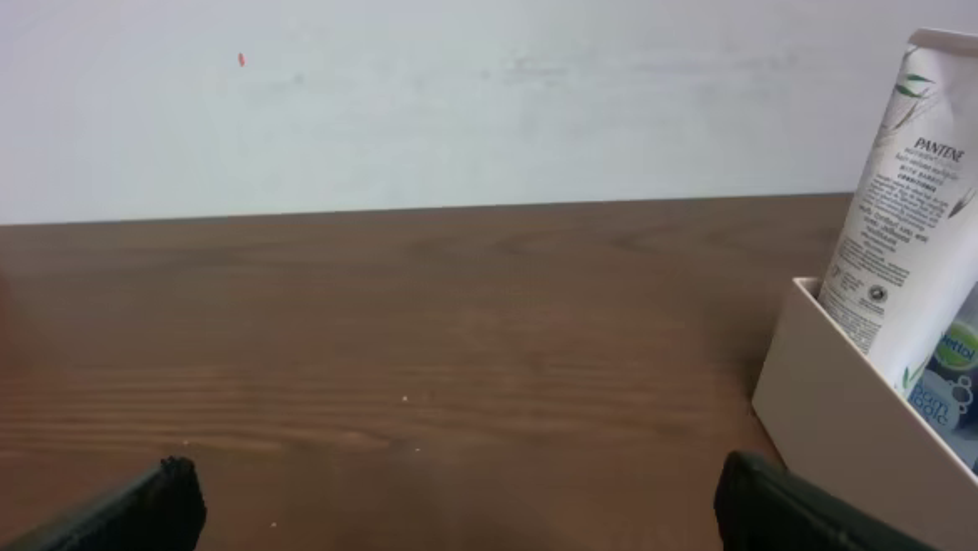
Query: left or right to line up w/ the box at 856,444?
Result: Should be right.
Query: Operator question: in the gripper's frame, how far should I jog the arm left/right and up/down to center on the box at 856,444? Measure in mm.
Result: To line the gripper up with the box at 856,444 in its own frame, it should move 178 mm to the right and 90 mm down.
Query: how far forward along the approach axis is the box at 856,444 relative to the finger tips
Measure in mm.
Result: Still 109 mm.
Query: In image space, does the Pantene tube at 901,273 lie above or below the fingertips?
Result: The Pantene tube at 901,273 appears above the fingertips in the photo.
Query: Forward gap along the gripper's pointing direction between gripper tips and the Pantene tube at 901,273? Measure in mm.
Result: Approximately 137 mm.
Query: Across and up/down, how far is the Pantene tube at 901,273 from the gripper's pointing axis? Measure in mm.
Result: Shift 193 mm to the right and 22 mm down.
